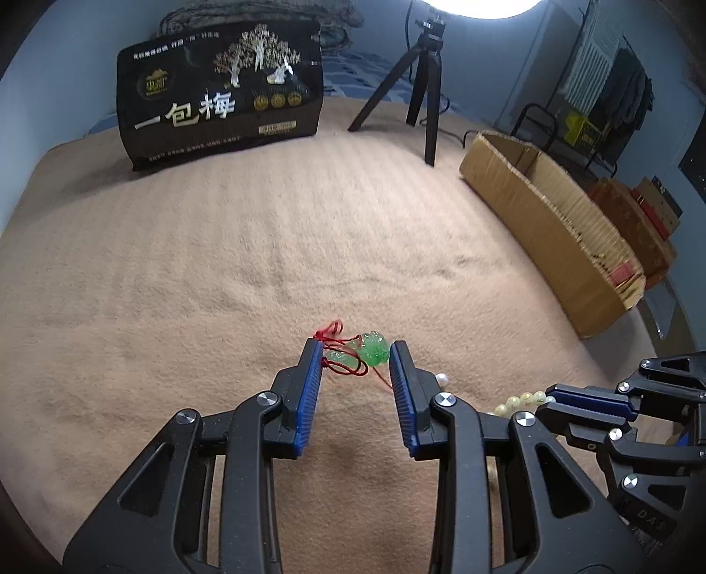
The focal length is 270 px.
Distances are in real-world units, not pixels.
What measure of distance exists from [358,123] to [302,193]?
182mm

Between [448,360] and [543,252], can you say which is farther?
[543,252]

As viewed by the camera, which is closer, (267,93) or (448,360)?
(448,360)

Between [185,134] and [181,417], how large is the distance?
0.277m

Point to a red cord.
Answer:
[336, 332]

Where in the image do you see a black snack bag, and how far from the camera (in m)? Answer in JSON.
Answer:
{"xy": [221, 93], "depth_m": 0.212}

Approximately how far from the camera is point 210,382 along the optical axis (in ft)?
0.425

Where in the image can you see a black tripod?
(424,84)

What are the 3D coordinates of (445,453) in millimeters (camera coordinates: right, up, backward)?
(26, -50, -64)

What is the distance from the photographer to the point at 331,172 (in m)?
0.264

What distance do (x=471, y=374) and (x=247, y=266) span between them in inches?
6.63

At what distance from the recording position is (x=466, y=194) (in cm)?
29.2

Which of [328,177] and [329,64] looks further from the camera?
[329,64]

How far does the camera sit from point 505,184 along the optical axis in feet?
0.796

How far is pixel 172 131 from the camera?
20.5 centimetres

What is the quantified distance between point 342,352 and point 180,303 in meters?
0.110

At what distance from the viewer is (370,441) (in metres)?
0.128

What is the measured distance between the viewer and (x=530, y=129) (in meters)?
1.698

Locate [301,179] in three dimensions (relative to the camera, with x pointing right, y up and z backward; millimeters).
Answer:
(-51, 95, -248)

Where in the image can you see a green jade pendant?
[374, 349]

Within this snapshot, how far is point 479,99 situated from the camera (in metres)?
1.509
